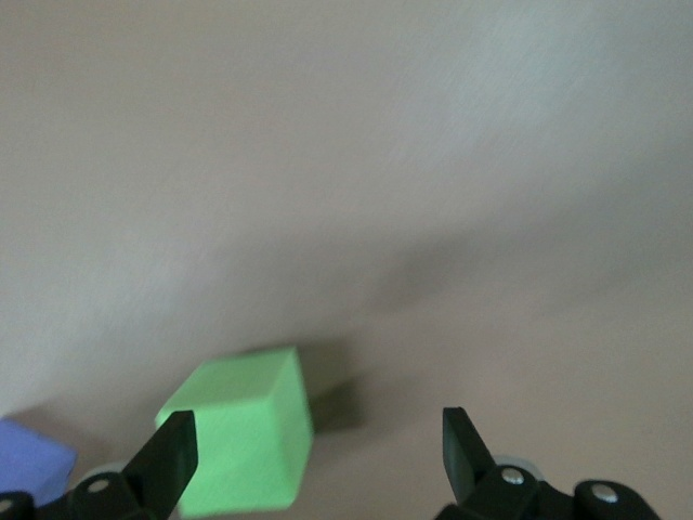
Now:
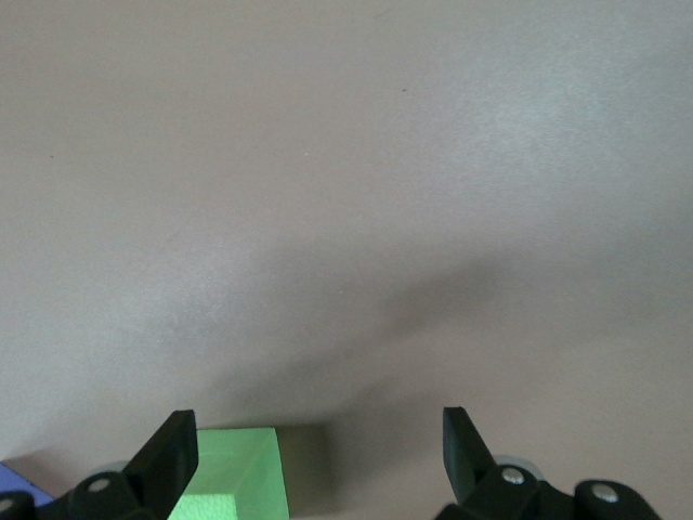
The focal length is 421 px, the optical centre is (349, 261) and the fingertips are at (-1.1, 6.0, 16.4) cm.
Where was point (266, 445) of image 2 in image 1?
[286, 368]
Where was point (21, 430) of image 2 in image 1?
[23, 381]
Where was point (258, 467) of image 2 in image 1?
[284, 384]
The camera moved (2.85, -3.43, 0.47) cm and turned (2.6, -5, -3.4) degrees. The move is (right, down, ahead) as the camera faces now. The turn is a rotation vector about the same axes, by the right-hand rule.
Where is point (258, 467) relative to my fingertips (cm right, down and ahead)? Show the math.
Match in image 1: (284, 384)
Lens distortion: small
With the camera's turn undone = (284, 384) rotated by (-2.6, 5, 3.4) degrees = (313, 401)
Parallax in y = 401 - 467 = -66 px
Pixels from centre = 401 - 261 = 140 px
Depth = (focal length * move down - pixels from centre * move ahead) / parallax = (421 * (-3.43) - 140 * 0.47) / (-66) = (-1444.03 - 65.8) / (-66) = -1509.83 / (-66) = 22.9 cm
Right of the camera = (x - centre x) * depth / focal length = (258 - 349) * 22.9 / 421 = -4.9 cm
Down from the camera = (y - centre y) * depth / focal length = (467 - 261) * 22.9 / 421 = 11.2 cm
Offset = (right, down, depth) - fingertips = (-4.9, 11.2, 22.9) - (-1.1, 6.0, 16.4) = (-3.8, 5.2, 6.5) cm
Would closing now pinch that exact spot? no
